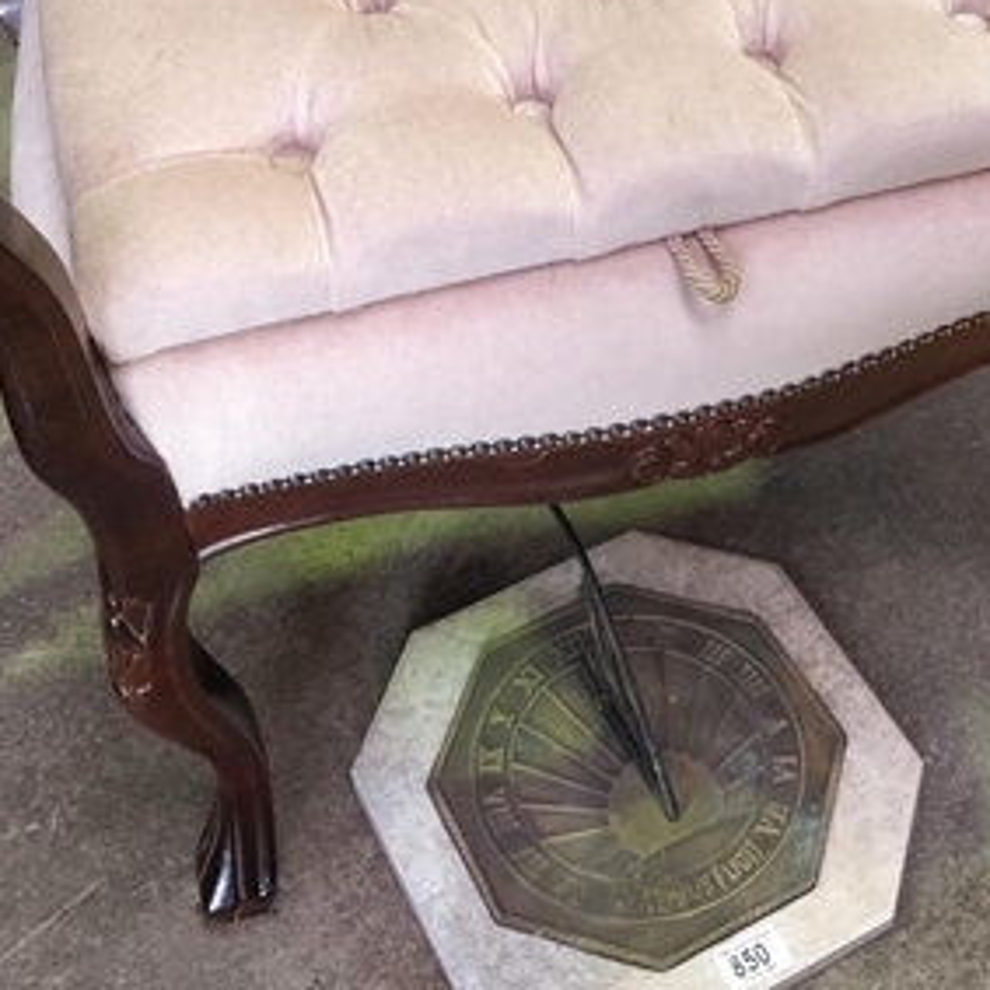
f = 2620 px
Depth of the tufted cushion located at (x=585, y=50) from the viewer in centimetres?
Looks like 114 cm.

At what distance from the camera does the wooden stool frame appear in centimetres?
It's about 111 cm away.

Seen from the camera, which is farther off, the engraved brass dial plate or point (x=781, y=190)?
I'd go with the engraved brass dial plate.

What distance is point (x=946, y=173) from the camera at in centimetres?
About 112 cm from the camera.

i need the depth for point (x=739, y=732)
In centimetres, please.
137 cm.

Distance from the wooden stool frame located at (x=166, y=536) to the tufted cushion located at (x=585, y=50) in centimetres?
~27 cm

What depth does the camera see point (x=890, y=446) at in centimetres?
About 154 cm from the camera.

